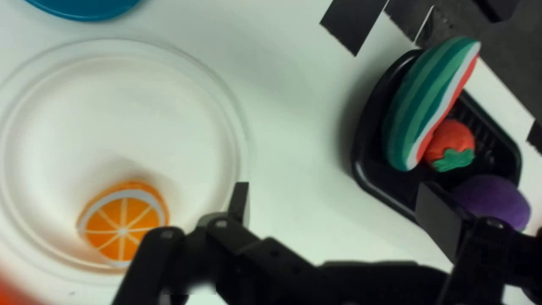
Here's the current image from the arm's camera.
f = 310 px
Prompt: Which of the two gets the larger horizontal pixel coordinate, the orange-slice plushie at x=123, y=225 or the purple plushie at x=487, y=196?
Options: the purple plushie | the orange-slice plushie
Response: the purple plushie

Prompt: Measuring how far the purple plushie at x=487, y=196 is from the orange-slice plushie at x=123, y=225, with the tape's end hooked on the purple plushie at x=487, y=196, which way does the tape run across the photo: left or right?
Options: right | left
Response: left

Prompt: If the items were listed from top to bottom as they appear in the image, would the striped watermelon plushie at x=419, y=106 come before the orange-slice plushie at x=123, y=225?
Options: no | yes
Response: yes

